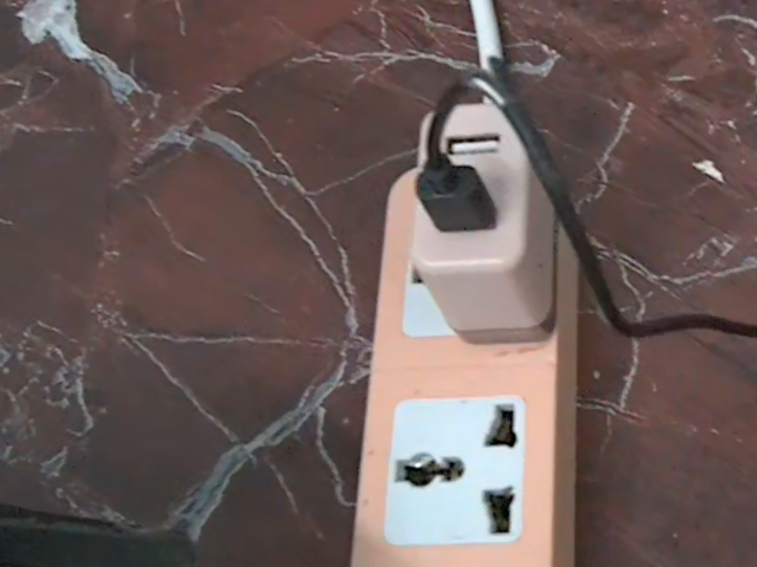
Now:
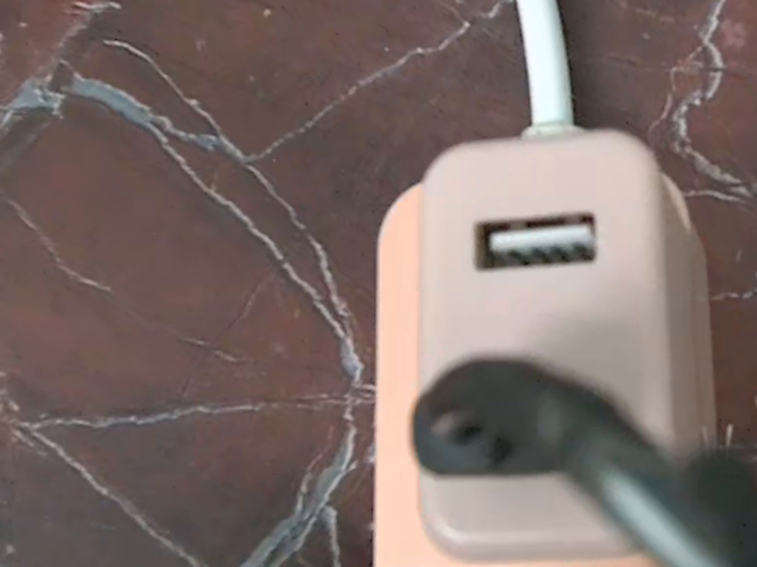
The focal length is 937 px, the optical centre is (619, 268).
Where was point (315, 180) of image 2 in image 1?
[348, 212]
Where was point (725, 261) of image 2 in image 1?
[590, 292]
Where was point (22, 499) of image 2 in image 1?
[118, 380]
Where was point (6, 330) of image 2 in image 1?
[127, 275]
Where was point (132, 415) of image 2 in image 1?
[202, 336]
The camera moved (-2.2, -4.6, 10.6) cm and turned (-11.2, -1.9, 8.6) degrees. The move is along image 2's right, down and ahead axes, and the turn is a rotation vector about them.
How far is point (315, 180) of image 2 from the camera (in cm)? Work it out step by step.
Match in image 1: (348, 212)
Lens distortion: small
Corrected for the turn = (348, 212) rotated by (11.2, 1.9, -8.6) degrees = (355, 66)
Shift in y = 66 - 180 = -114 px
Pixels from centre = 66 - 268 = -202 px
Depth = (focal length × move down - pixels from centre × move ahead) / shift = (937 × (-4.6) - (-202) × 10.6) / (-114) = (-4310.2 - (-2141.2)) / (-114) = -2169 / (-114) = 19.0 cm
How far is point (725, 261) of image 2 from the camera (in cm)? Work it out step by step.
Match in image 1: (590, 292)
Lens distortion: small
Corrected for the turn = (590, 292) rotated by (11.2, 1.9, -8.6) degrees = (611, 110)
Shift in y = 110 - 261 = -151 px
Pixels from centre = 110 - 268 = -158 px
Depth = (focal length × move down - pixels from centre × move ahead) / shift = (937 × (-4.6) - (-158) × 10.6) / (-151) = (-4310.2 - (-1674.8)) / (-151) = -2635.4 / (-151) = 17.5 cm
